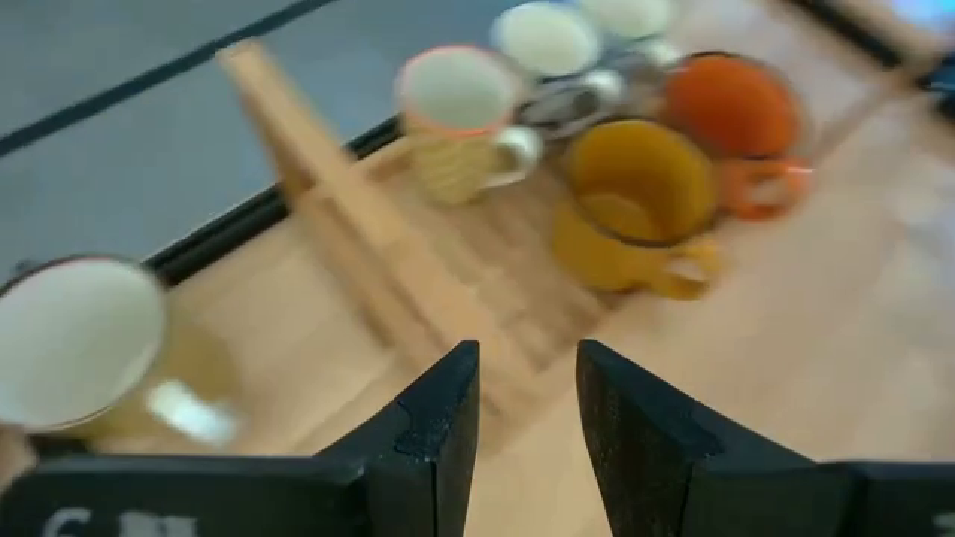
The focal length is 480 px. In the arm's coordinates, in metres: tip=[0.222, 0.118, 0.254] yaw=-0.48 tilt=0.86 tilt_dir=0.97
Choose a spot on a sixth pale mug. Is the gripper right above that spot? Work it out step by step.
Sixth pale mug: at (81, 337)
Where the gripper would land: (448, 481)
Gap right in the image ≈ -0.199 m
Gap up in the image ≈ 0.054 m
Image right, in the arm's axes = (cos(yaw), sin(yaw)) = (cos(-0.48), sin(-0.48)) = (0.887, -0.462)
Image up, in the arm's axes = (-sin(yaw), cos(yaw)) = (0.462, 0.887)
Move = gap right * image right + gap up * image up = -0.199 * (0.887, -0.462) + 0.054 * (0.462, 0.887) = (-0.152, 0.140) m
Goal = tip + move = (0.222, 0.118) + (-0.152, 0.140) = (0.070, 0.258) m
Distance to move = sqrt((-0.152)^2 + 0.140^2) = 0.207 m
Lined up (within 0.02 m)? 0.207 >= 0.02, so no
